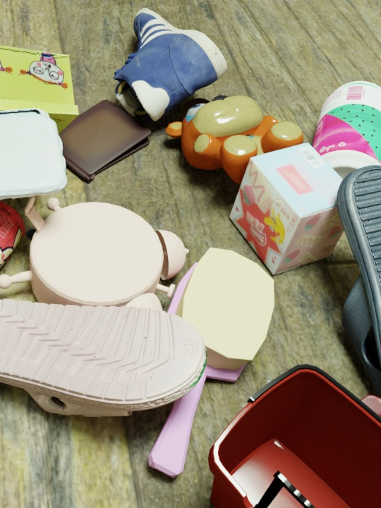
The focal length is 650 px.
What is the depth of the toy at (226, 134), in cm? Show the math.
Opposite edges: (166, 128), (303, 142)
Real span ≈ 16.2 cm
Span in the image = √((303 − 166)² + (142 − 128)²) = 138 px
Depth = focal length × real span ÷ span in the image = 650 × 16.2 ÷ 138 = 76.3 cm
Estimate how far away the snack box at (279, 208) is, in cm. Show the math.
Opposite edges: (288, 147), (288, 271)
Real span ≈ 13.2 cm
Span in the image = 271 − 147 = 124 px
Depth = focal length × real span ÷ span in the image = 650 × 13.2 ÷ 124 = 69.2 cm
